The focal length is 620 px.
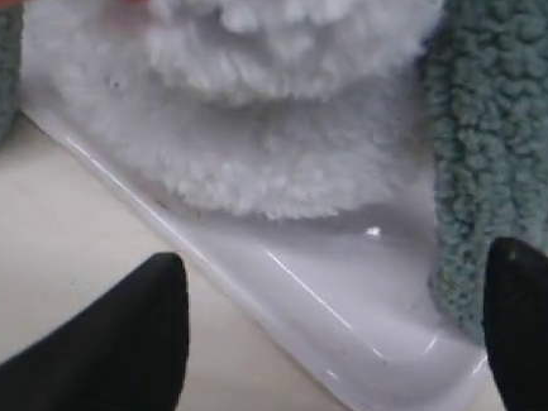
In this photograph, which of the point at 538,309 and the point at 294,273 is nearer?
the point at 538,309

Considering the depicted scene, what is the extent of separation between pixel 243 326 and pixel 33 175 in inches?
3.91

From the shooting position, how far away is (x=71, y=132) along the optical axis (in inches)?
9.69

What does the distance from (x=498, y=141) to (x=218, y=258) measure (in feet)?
0.436

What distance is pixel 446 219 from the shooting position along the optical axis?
0.150 m

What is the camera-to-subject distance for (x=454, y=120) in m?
0.131

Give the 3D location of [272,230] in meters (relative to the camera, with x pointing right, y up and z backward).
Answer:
(0.000, -0.009, -0.237)

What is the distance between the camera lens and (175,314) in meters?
0.113

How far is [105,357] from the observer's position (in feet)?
0.274

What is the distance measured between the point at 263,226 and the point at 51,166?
8.5cm

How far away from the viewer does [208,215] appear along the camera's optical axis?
240 millimetres

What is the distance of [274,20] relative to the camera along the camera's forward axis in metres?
0.100

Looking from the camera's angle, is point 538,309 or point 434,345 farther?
point 434,345

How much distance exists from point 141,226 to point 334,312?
7.9 cm

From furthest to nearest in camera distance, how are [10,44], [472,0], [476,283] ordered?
[10,44] → [476,283] → [472,0]

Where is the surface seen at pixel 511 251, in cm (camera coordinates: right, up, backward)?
(4.2, -0.8, -11.1)

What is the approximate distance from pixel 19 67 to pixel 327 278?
135 millimetres

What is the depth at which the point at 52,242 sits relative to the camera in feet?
0.792

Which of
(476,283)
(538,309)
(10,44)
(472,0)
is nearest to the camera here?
(538,309)

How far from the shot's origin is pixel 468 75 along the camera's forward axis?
12.4cm

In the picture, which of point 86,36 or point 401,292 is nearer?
point 86,36

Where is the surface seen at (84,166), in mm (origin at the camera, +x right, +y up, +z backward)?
(-73, 15, -245)
